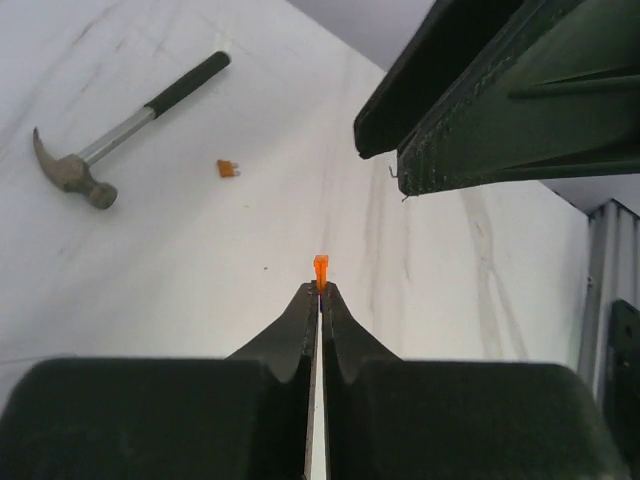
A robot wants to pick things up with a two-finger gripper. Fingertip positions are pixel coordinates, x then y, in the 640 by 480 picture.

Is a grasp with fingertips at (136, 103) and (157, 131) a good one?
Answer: Yes

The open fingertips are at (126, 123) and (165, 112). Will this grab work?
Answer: No

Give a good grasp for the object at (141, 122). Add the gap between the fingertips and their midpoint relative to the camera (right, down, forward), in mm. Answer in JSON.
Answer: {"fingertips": [[136, 102], [175, 120]], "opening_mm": 39, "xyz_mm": [-154, -122, 366]}

